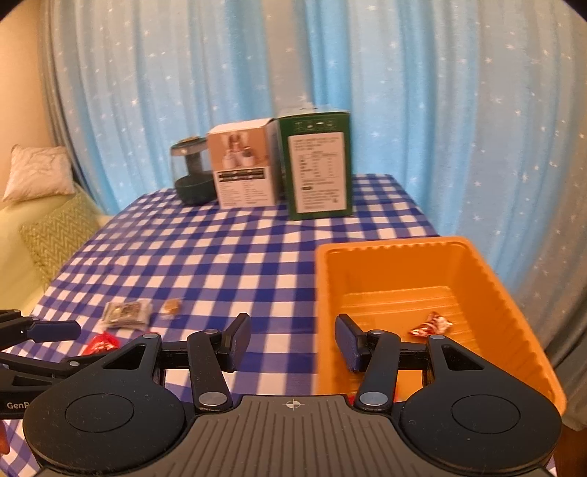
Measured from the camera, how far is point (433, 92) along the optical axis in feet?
1.957

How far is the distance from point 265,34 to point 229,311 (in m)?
0.687

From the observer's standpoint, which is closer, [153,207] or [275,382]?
[275,382]

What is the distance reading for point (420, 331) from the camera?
274 mm

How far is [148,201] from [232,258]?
487 mm

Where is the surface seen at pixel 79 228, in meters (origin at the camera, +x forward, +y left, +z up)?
(1.027, 1.021, 0.122)

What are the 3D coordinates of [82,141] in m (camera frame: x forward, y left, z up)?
(1.051, 1.115, 0.597)

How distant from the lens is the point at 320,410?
0.176ft

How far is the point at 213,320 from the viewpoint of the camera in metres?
0.343

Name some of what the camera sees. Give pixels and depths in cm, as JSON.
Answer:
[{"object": "orange tray", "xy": [511, 306], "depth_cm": 21.5}, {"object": "red-and-white wrapped sweet", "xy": [431, 325], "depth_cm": 27.2}]

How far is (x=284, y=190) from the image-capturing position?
669 millimetres

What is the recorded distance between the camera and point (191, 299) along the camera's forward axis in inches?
14.90

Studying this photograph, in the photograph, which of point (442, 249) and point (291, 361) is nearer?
point (291, 361)

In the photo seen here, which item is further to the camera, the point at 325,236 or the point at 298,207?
the point at 298,207

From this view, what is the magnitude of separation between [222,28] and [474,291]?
917 mm

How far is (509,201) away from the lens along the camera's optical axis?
24.52 inches

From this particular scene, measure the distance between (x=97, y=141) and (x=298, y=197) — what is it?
1177mm

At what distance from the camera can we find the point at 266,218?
0.553m
